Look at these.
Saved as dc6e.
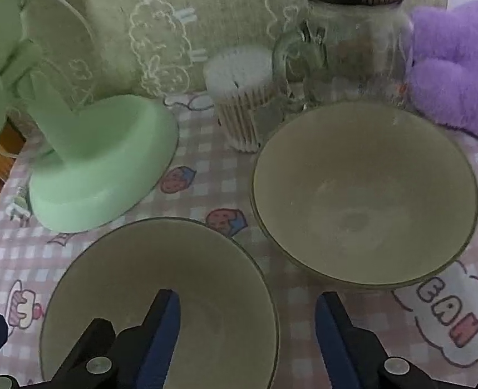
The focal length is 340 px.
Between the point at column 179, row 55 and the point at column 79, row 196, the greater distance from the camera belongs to the point at column 179, row 55.
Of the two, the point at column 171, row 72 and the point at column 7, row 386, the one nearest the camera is the point at column 7, row 386.
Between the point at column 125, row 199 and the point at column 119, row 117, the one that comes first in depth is the point at column 125, row 199.
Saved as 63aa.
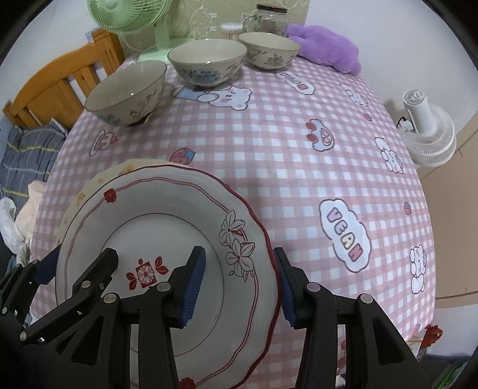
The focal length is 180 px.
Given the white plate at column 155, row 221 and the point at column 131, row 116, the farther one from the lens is the point at column 131, row 116.
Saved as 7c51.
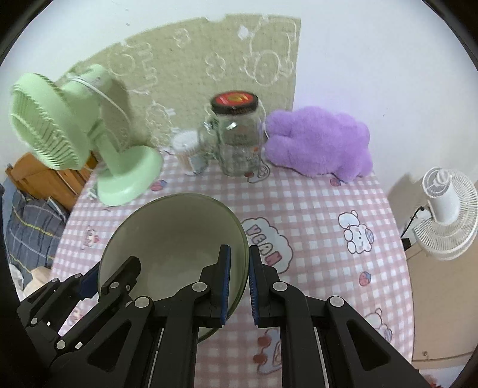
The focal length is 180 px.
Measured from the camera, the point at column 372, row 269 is 9in away.
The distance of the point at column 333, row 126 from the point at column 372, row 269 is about 10in.
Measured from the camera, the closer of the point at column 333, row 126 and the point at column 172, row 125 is the point at column 333, row 126.
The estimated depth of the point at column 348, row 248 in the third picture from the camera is 10in.
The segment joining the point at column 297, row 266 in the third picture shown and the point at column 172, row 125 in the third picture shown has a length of 15in.
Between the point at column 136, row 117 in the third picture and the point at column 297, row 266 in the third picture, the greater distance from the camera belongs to the point at column 136, row 117 in the third picture.
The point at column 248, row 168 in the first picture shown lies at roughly 11in from the camera.
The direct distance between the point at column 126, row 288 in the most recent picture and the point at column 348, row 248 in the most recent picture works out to 11in.
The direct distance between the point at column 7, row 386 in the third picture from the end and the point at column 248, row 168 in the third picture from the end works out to 9in.
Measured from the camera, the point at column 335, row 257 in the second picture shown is 7in away.
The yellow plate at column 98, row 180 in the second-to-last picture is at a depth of 6in.
